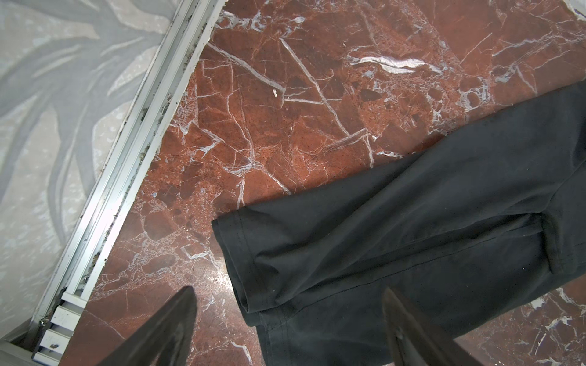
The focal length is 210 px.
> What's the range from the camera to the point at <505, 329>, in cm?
28.4 cm
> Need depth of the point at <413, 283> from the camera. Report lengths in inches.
10.5 in
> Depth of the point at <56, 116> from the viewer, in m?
0.211 m
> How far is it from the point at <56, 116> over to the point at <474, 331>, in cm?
55.9 cm
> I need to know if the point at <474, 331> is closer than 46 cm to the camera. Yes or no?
Yes
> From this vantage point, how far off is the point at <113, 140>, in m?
0.285 m
